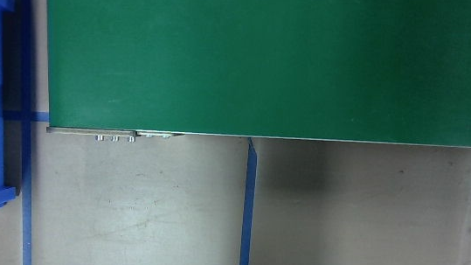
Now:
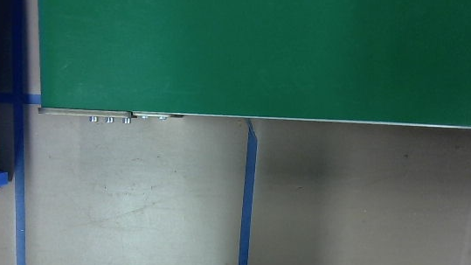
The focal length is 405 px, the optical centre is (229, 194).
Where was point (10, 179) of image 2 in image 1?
[17, 194]
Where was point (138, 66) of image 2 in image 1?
[143, 87]
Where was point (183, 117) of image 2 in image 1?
[185, 135]
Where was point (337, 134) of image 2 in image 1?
[335, 150]
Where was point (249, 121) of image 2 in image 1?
[249, 138]
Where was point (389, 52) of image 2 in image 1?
[383, 75]
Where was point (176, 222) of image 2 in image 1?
[178, 235]
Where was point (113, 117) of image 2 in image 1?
[118, 136]
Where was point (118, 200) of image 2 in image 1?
[122, 214]
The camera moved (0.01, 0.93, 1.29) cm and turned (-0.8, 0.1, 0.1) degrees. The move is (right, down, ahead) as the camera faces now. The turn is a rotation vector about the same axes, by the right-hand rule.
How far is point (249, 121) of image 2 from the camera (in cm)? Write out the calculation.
Same point in image 1: (249, 138)
Lens distortion: small
Without the rotation = (249, 138) rotated by (0.8, -0.1, -0.1) degrees = (248, 132)
Shift in y = 132 - 121 = 11 px
Pixels from centre = 132 - 194 = -62 px
Depth = (focal length · move down - pixels from centre · move ahead) / shift = (405 · 0.93 - (-62) · 1.29) / 11 = (376.65 - (-79.98)) / 11 = 456.63 / 11 = 41.5 cm
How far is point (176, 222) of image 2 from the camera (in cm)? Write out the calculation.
Same point in image 1: (178, 235)
Lens distortion: small
Without the rotation = (178, 235) rotated by (0.8, -0.1, -0.1) degrees = (177, 229)
Shift in y = 229 - 222 = 7 px, too small to triangulate
Depth by eye ≈ 43.4 cm
